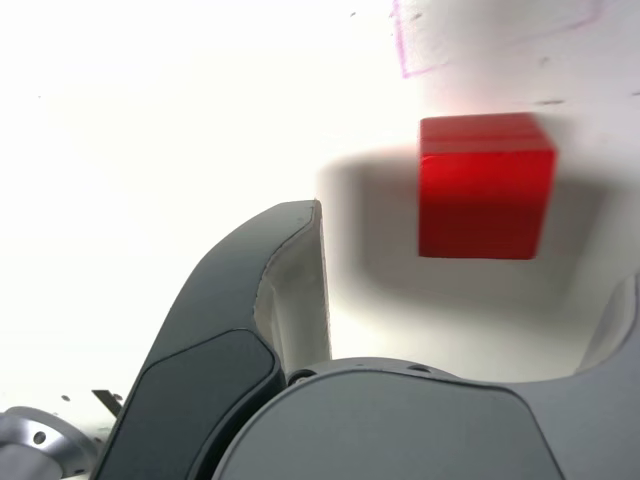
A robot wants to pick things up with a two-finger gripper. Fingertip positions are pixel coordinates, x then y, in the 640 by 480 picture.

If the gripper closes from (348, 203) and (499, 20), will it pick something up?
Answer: No

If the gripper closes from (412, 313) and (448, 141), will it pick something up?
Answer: No

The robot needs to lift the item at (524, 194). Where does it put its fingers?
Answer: [[388, 173], [561, 172]]

